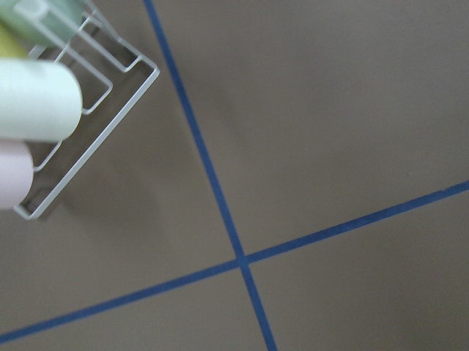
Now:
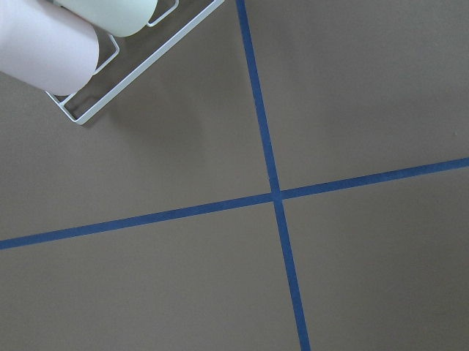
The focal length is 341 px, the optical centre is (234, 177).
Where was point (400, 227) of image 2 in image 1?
[368, 274]
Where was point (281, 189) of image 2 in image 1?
[246, 253]
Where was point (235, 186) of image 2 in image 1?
[199, 258]
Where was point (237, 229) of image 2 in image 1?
[207, 302]
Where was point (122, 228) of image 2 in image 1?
[93, 318]
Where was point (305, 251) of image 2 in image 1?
[278, 313]
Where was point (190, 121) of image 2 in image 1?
[145, 199]
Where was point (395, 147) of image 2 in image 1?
[352, 195]
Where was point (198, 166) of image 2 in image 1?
[160, 243]
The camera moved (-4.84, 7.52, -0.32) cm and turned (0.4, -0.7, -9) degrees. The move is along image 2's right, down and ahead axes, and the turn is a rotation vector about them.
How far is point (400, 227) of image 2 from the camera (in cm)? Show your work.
In image 1: (368, 274)
Lens distortion: small
Without the rotation = (368, 274) rotated by (-0.4, 0.7, 9) degrees = (356, 297)
Disparity in y = 297 - 227 = 70 px
Pixels from centre = 297 - 177 = 120 px
Depth = (focal length · move down - pixels from centre · move ahead) / disparity = (341 · 7.52 - 120 · (-0.32)) / 70 = (2564.32 - (-38.4)) / 70 = 2602.72 / 70 = 37.2 cm
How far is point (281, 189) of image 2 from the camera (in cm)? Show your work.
In image 1: (246, 253)
Lens distortion: small
Without the rotation = (246, 253) rotated by (-0.4, 0.7, 9) degrees = (238, 257)
Disparity in y = 257 - 189 = 68 px
Pixels from centre = 257 - 177 = 80 px
Depth = (focal length · move down - pixels from centre · move ahead) / disparity = (341 · 7.52 - 80 · (-0.32)) / 68 = (2564.32 - (-25.6)) / 68 = 2589.92 / 68 = 38.1 cm
